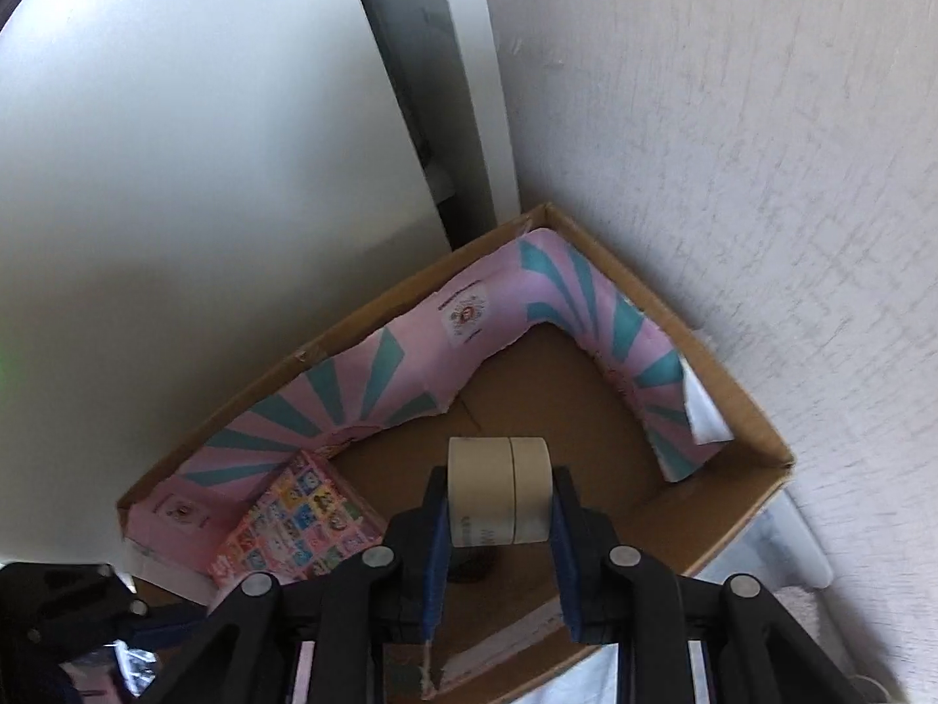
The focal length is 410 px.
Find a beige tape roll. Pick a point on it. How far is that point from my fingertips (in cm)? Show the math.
Where the fingertips would meet: pixel (499, 482), depth ≈ 12.9 cm
Beige tape roll: pixel (500, 491), depth ≈ 10.5 cm
Ahead = object depth - fingertip depth = 10.5 - 12.9 = -2.4 cm
Right of the fingertips ≈ 0.0 cm
Down from the fingertips ≈ -0.4 cm
Straight-line distance = √(ahead² + right² + down²) = √((-2.4)² + 0.0² + (-0.4)²) = 2.4 cm
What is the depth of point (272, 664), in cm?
4.8
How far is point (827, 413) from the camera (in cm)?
12.0
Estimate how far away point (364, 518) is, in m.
0.205
